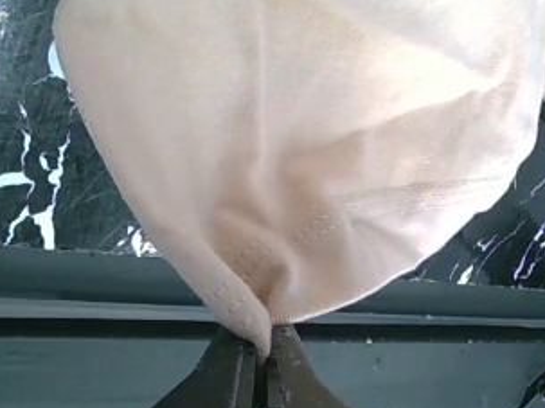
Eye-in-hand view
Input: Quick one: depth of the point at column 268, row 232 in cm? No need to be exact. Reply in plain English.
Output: The distance between the lens and the point at column 268, row 232 is 15 centimetres.
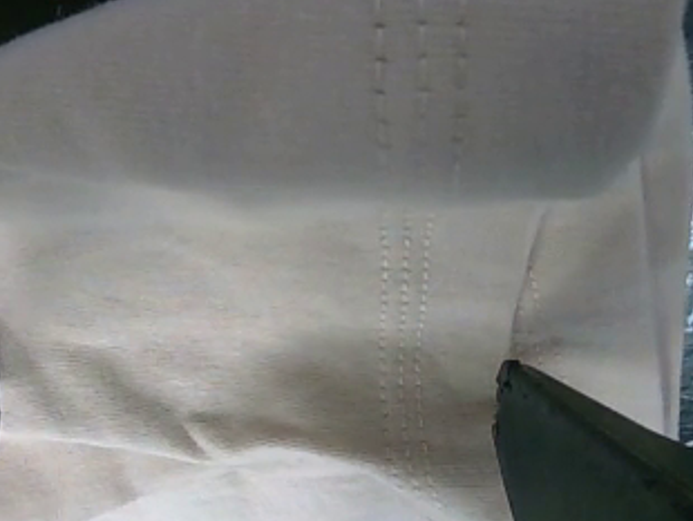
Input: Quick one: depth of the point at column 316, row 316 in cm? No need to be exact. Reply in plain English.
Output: The distance between the lens and the point at column 316, row 316 is 14 centimetres.
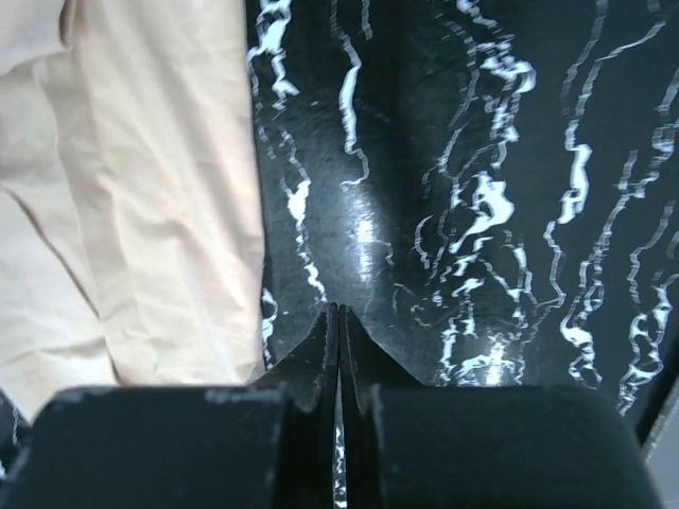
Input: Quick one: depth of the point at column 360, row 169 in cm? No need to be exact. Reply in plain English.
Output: The distance between the lens and the point at column 360, row 169 is 26 centimetres.
